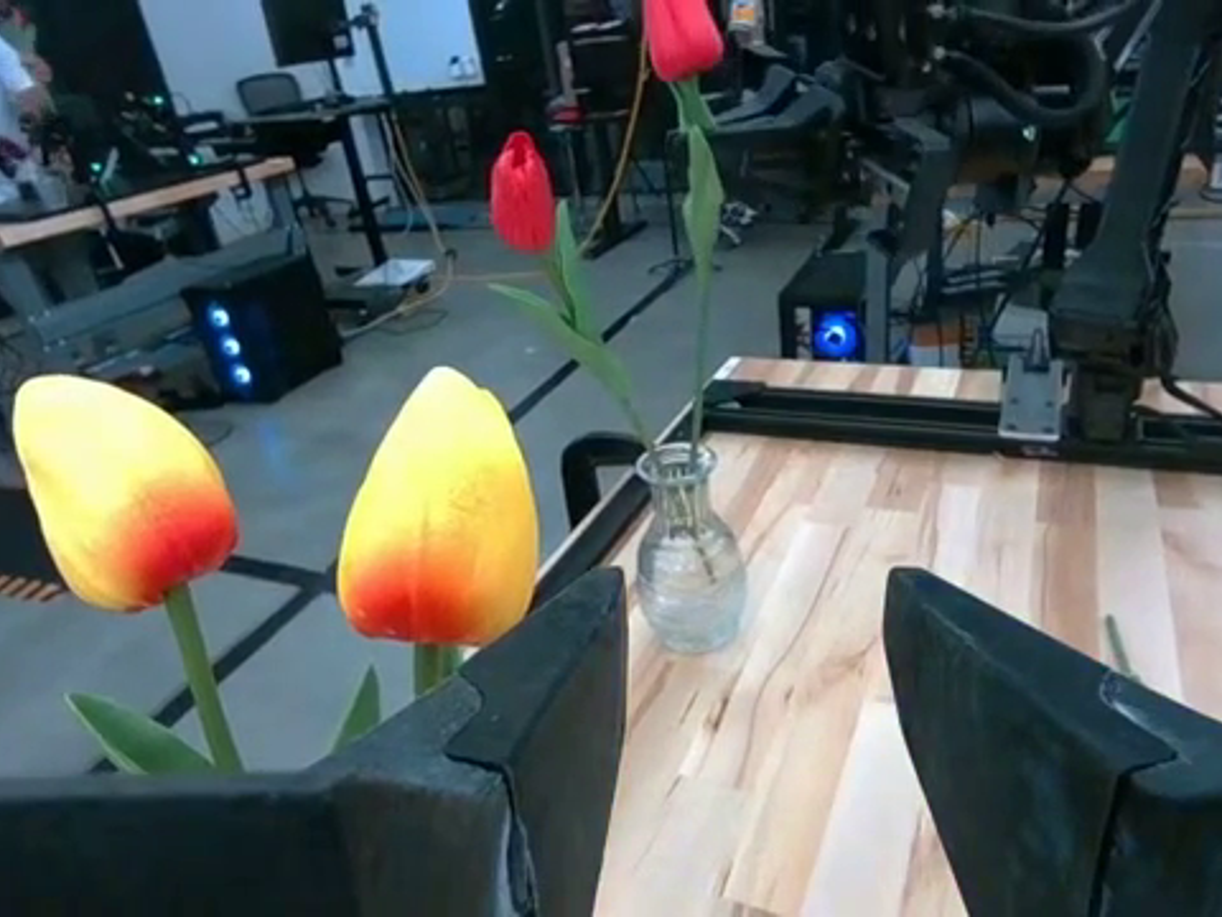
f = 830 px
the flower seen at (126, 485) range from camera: 0.14 m
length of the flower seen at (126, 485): 0.04 m
